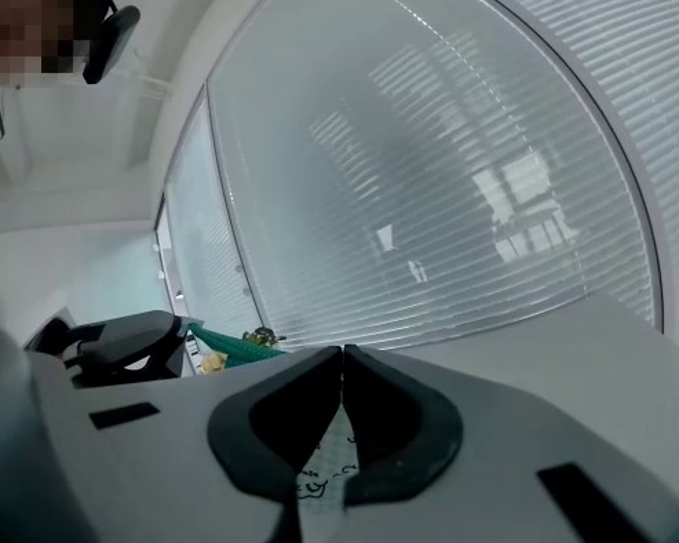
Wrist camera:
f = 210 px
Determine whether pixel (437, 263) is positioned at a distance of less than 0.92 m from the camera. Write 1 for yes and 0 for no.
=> 1
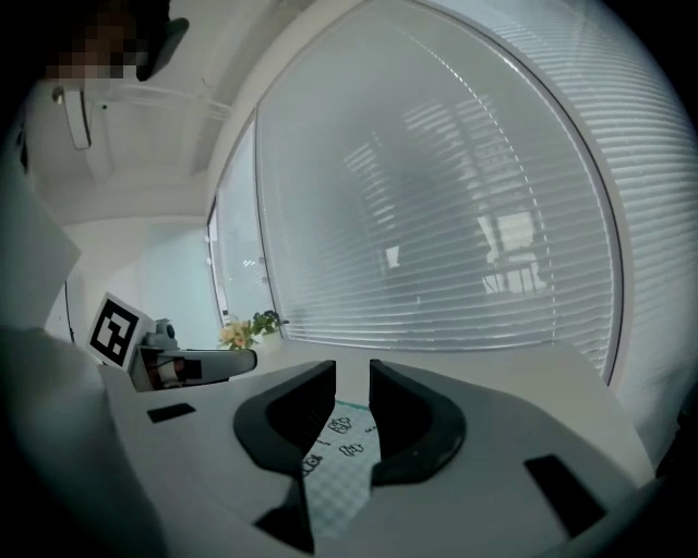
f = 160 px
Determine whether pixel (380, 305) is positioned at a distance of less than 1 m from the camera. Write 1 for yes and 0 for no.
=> 1
